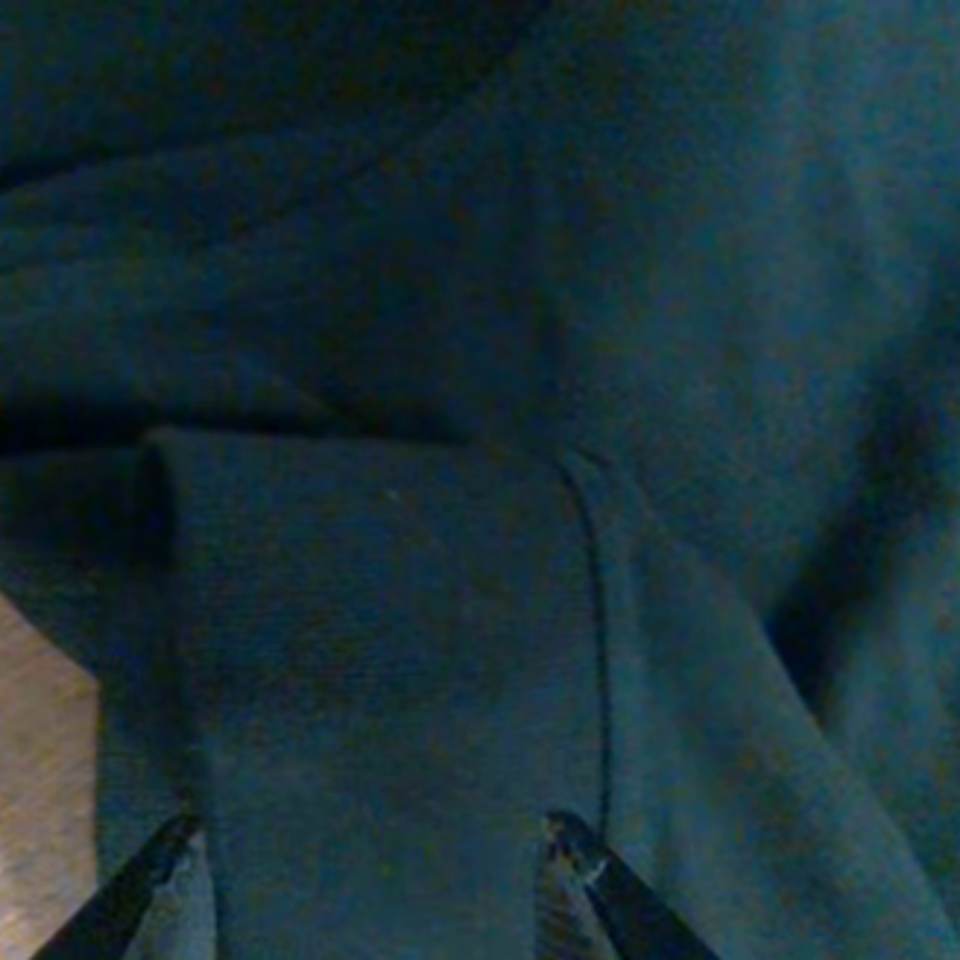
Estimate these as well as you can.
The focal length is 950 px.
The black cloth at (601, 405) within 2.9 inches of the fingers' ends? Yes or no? no
